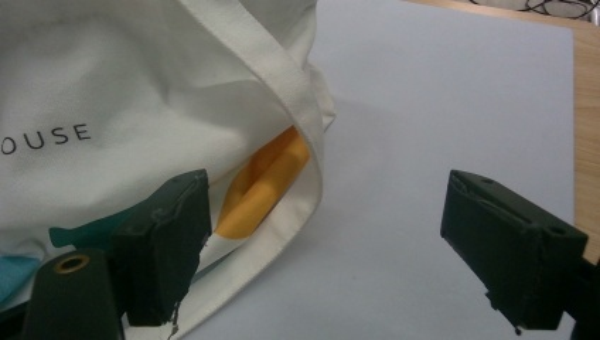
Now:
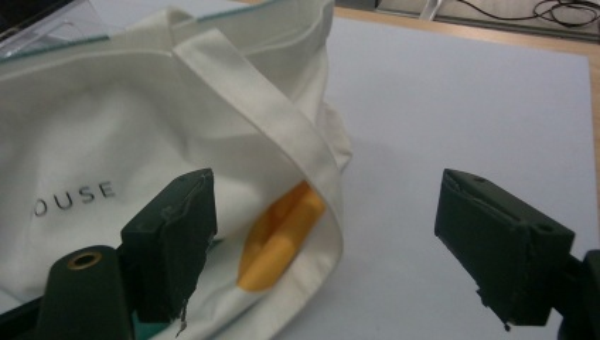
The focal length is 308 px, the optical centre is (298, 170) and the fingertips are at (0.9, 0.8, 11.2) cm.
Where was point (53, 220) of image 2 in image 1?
[22, 159]
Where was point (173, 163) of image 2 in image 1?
[153, 110]
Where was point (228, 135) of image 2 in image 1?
[210, 84]
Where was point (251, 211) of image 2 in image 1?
[234, 158]
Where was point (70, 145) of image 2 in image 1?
[41, 81]
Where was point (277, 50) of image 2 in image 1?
out of view
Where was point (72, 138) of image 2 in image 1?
[44, 74]
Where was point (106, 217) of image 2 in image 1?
[81, 160]
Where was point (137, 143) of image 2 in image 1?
[116, 85]
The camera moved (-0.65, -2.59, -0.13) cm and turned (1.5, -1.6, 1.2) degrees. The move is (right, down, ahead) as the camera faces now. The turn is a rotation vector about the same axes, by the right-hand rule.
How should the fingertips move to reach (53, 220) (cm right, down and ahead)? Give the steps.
Same point in image 1: (22, 159)
Lens distortion: small
Without the rotation = (22, 159) rotated by (-1.5, 1.6, -1.2) degrees = (37, 173)
Parallax in y = 173 - 220 = -47 px
Pixels from centre = 173 - 170 = 3 px
Depth = (focal length * move down - pixels from centre * move ahead) / parallax = (308 * (-2.59) - 3 * (-0.13)) / (-47) = (-797.72 - (-0.39)) / (-47) = -797.33 / (-47) = 17.0 cm
Right of the camera ≈ -13.7 cm
Down from the camera ≈ 2.8 cm
From the fingertips = (right, down, depth) - fingertips = (-13.7, 2.8, 17.0) - (0.9, 0.8, 11.2) = (-14.6, 2.0, 5.8) cm
Would the fingertips close on that exact spot? no
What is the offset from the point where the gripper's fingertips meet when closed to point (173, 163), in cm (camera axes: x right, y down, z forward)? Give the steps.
Same point in image 1: (153, 110)
Lens distortion: small
Without the rotation = (153, 110) rotated by (-1.5, 1.6, -1.2) degrees = (163, 122)
Parallax in y = 122 - 163 = -41 px
Pixels from centre = 122 - 170 = -48 px
Depth = (focal length * move down - pixels from centre * move ahead) / parallax = (308 * (-2.59) - (-48) * (-0.13)) / (-41) = (-797.72 - 6.24) / (-41) = -803.96 / (-41) = 19.6 cm
Right of the camera = (x - centre x) * depth / focal length = (173 - 298) * 19.6 / 308 = -8.0 cm
Down from the camera = (y - centre y) * depth / focal length = (163 - 170) * 19.6 / 308 = -0.4 cm
From the fingertips = (right, down, depth) - fingertips = (-8.0, -0.4, 19.6) - (0.9, 0.8, 11.2) = (-8.9, -1.2, 8.4) cm
Would the fingertips close on that exact spot? no
